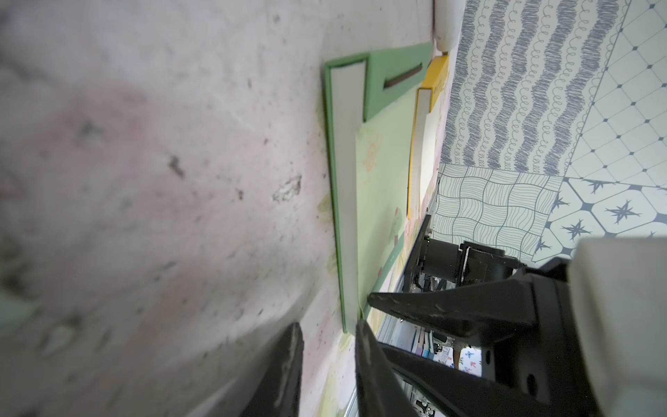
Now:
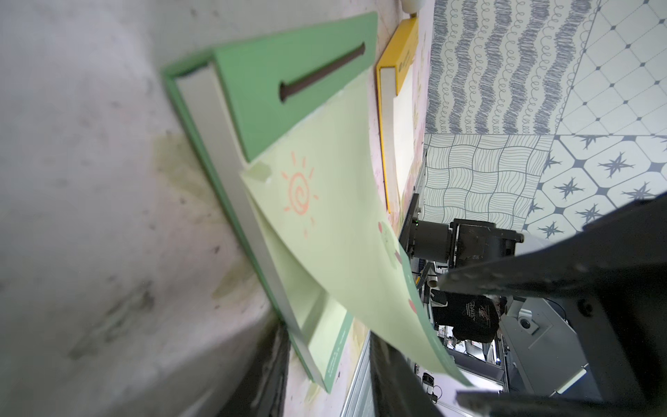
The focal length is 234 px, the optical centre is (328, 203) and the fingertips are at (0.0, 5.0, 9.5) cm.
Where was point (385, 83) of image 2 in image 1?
[422, 101]
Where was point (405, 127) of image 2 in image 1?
[430, 144]
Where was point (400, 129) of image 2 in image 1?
[427, 144]
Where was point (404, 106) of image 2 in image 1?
[433, 124]
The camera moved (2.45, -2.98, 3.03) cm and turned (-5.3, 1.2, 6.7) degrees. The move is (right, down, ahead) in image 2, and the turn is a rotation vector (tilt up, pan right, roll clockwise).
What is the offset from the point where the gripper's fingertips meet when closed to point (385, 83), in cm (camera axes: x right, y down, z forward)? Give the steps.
Same point in image 1: (422, 101)
Lens distortion: small
Corrected for the turn = (422, 101) rotated by (5.3, -1.2, -6.7) degrees = (406, 64)
Shift in x = 406 - 385 = 21 px
Pixels from centre = 406 - 328 = 78 px
Depth = (focal length × move right - pixels from centre × move ahead) / shift = (234 × 2.45 - 78 × 3.03) / 21 = (573.3 - 236.34) / 21 = 336.96 / 21 = 16.0 cm
Right of the camera ≈ 4.0 cm
Down from the camera ≈ -7.7 cm
Offset = (right, down, depth) - fingertips = (4.0, -7.7, 16.0) - (0.0, 5.0, 9.5) = (4.0, -12.7, 6.5) cm
If I closed now, would that point be between the fingertips? no
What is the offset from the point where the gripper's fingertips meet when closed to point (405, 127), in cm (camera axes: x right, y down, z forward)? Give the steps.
Same point in image 1: (430, 144)
Lens distortion: small
Corrected for the turn = (430, 144) rotated by (5.3, -1.2, -6.7) degrees = (418, 109)
Shift in y = 109 - 127 = -18 px
Pixels from centre = 109 - 203 = -94 px
Depth = (focal length × move down - pixels from centre × move ahead) / shift = (234 × (-2.98) - (-94) × 3.03) / (-18) = (-697.32 - (-284.82)) / (-18) = -412.5 / (-18) = 22.9 cm
Right of the camera ≈ 7.6 cm
Down from the camera ≈ -7.0 cm
Offset = (right, down, depth) - fingertips = (7.6, -7.0, 22.9) - (0.0, 5.0, 9.5) = (7.6, -12.0, 13.4) cm
If I closed now, would that point be between the fingertips? no
